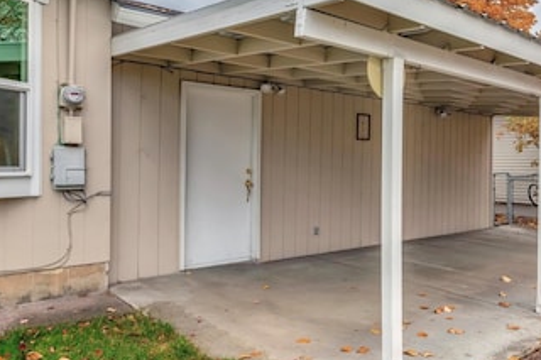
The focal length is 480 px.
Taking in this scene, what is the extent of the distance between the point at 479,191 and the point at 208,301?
640 centimetres

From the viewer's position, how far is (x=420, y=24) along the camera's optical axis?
268cm

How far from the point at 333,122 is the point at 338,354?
3969mm

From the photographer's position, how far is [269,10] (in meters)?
2.71

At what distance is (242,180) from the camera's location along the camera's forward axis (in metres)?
5.97

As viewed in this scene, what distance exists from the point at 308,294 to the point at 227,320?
0.97 meters

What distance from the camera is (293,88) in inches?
246

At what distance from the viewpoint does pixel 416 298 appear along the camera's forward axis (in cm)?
456

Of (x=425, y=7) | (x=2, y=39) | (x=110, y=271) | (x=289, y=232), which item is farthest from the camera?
(x=289, y=232)

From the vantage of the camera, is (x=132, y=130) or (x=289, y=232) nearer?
(x=132, y=130)

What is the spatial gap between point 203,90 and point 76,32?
4.75 feet

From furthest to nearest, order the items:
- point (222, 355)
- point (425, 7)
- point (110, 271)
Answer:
point (110, 271), point (222, 355), point (425, 7)

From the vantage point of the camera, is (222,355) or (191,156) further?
(191,156)

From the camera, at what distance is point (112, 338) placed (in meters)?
3.76

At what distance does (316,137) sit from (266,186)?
1.02 m

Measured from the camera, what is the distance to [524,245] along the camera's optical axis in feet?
23.2

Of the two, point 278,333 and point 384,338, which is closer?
point 384,338

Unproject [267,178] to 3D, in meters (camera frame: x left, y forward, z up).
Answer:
(-0.01, 6.13, 0.03)

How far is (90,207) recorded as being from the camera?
4.74 metres

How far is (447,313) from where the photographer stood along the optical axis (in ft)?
13.3

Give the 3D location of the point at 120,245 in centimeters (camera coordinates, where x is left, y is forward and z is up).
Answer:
(142, 519, -64)

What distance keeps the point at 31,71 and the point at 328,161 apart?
3651 mm

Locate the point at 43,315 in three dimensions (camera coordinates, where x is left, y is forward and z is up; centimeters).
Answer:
(173, 427, -106)
